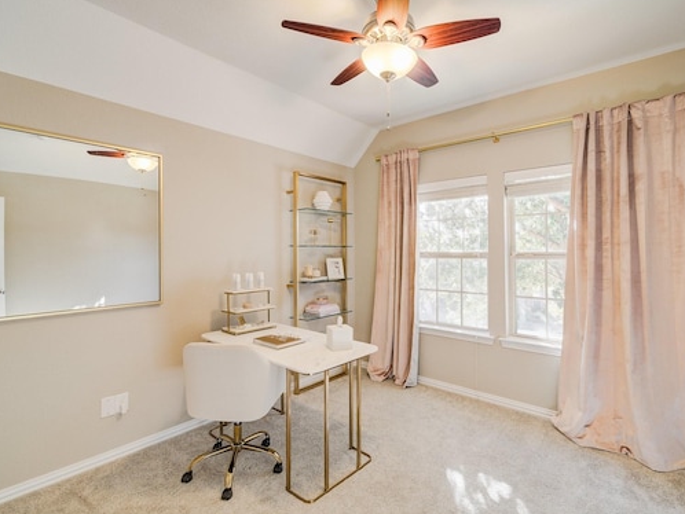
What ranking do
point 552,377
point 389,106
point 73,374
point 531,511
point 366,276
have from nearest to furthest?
point 531,511
point 73,374
point 552,377
point 389,106
point 366,276

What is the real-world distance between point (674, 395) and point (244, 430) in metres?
2.92

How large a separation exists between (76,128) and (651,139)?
12.2 feet

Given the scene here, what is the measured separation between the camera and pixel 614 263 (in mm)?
2425

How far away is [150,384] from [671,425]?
3460mm

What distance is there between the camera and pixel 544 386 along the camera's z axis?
283 cm

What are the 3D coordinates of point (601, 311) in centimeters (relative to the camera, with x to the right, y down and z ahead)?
(185, 39, 248)

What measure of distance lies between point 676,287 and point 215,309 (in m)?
3.24

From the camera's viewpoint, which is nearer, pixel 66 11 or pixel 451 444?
pixel 66 11

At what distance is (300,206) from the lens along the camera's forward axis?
3558 millimetres

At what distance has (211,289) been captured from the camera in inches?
112

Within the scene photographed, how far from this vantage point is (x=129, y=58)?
2179 mm

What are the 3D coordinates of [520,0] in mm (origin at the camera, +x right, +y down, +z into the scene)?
(964, -1388, 1866)

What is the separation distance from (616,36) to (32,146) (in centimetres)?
361

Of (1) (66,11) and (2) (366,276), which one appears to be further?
(2) (366,276)

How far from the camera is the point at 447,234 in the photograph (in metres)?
3.51

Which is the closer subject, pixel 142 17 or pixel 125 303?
pixel 142 17

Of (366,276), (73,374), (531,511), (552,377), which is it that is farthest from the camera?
(366,276)

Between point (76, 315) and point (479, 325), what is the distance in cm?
316

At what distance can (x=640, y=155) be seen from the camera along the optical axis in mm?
2317

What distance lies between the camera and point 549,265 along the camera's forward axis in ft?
9.45

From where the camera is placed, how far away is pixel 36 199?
204cm

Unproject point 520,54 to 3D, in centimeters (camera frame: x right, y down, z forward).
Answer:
(123, -140, 239)
